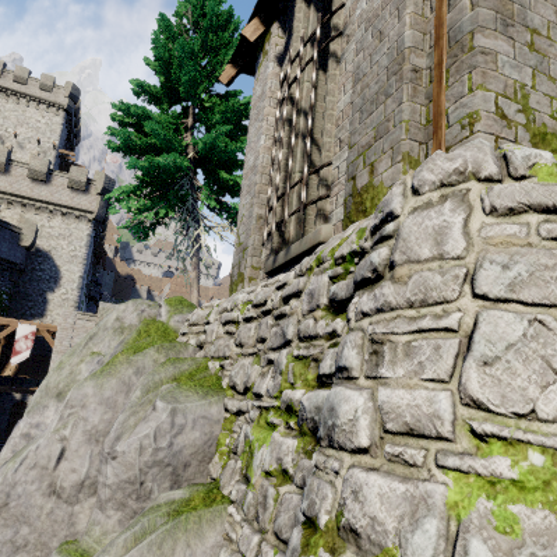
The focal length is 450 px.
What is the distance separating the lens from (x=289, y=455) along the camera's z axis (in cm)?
335

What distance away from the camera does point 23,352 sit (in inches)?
1091

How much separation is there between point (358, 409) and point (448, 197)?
4.24 ft

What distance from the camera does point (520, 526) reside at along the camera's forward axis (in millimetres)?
1598

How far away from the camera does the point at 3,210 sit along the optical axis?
34220mm

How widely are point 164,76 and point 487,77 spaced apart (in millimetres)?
12953

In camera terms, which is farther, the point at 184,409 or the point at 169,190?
the point at 169,190

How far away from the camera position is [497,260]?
2219mm

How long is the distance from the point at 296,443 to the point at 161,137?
38.2 feet

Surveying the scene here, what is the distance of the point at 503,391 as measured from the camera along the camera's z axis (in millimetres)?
1886

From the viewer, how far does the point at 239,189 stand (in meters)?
15.4

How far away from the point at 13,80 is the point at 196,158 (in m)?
45.5

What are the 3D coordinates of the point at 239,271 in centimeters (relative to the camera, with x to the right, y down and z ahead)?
(-70, -10, 771)

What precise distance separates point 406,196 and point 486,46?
1727mm

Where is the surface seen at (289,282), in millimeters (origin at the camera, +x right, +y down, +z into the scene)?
(105, 58, 4923)

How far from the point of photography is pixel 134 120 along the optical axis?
46.5 ft

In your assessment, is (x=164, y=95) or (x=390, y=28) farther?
(x=164, y=95)

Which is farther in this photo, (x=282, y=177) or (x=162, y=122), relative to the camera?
(x=162, y=122)

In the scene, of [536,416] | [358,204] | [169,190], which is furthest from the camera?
[169,190]

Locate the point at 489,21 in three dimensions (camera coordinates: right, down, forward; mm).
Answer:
(1655, -2026, 3779)

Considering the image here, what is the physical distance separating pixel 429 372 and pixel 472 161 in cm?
130

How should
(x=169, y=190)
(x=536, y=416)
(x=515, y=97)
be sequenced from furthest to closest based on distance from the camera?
(x=169, y=190) → (x=515, y=97) → (x=536, y=416)

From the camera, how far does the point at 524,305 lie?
209cm
